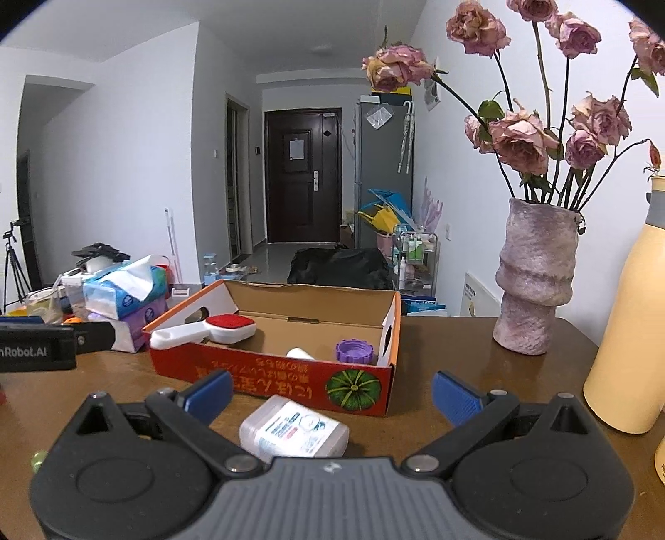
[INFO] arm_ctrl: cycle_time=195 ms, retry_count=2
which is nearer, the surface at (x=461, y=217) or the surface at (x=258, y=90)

The surface at (x=461, y=217) is nearer the lens.

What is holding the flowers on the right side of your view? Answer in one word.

Vase

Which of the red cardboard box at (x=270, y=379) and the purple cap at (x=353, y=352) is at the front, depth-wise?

Closer: the red cardboard box

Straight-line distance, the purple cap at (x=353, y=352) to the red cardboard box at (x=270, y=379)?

Best guess: 0.133 m.

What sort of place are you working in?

I'm in a home, at a brown table that looks toward the front door.

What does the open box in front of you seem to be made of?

Printed cardboard

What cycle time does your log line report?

The log line reports a cycle time of 195 ms.

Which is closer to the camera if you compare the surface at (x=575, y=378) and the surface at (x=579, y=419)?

the surface at (x=579, y=419)

